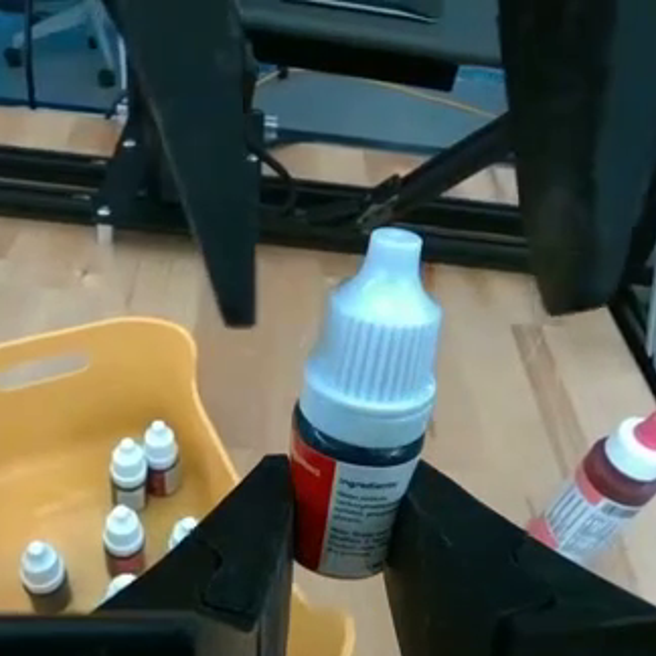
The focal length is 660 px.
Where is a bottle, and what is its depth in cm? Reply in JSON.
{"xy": [363, 407], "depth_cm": 8.2}
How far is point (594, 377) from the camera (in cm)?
46.8
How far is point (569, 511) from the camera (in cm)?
33.0
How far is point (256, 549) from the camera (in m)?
0.07
